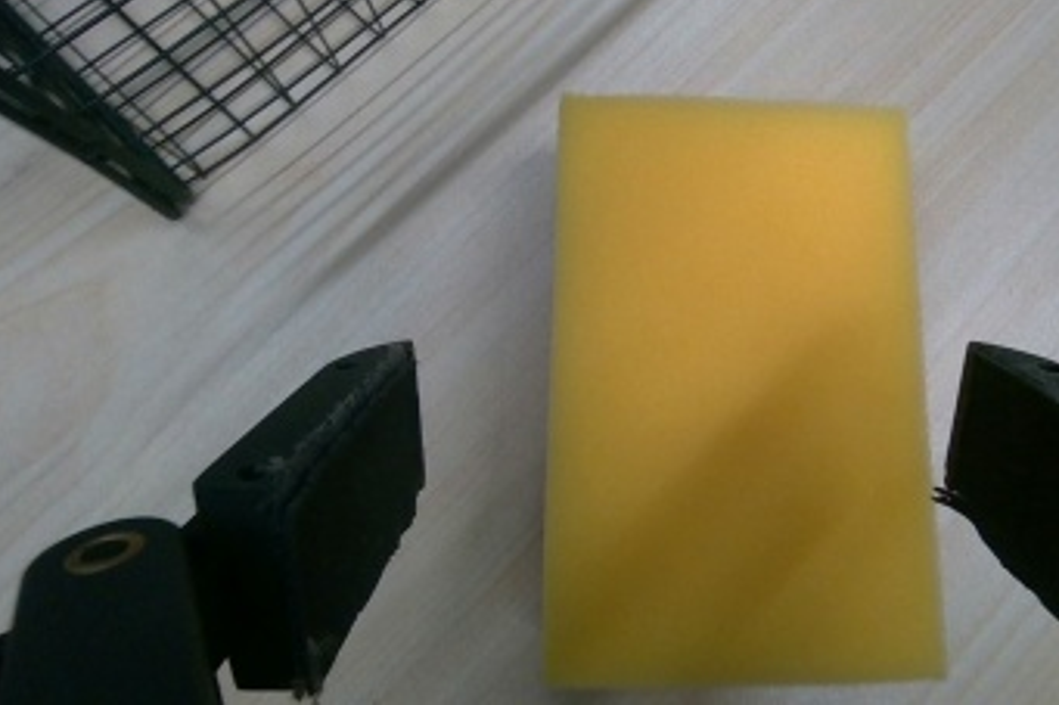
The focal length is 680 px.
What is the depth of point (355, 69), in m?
0.161
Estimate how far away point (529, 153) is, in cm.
16.0
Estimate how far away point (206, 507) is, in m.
0.063
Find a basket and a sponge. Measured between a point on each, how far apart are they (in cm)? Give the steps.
Basket: at (91, 131), depth ~ 11.7 cm
Sponge: at (737, 380), depth ~ 12.2 cm
Difference across the image ~ 12.2 cm
Depth difference = 12.2 - 11.7 = 0.5 cm
Total distance = sqrt(difference across the image**2 + depth difference**2) = sqrt(12.2**2 + 0.5**2) = 12.2 cm
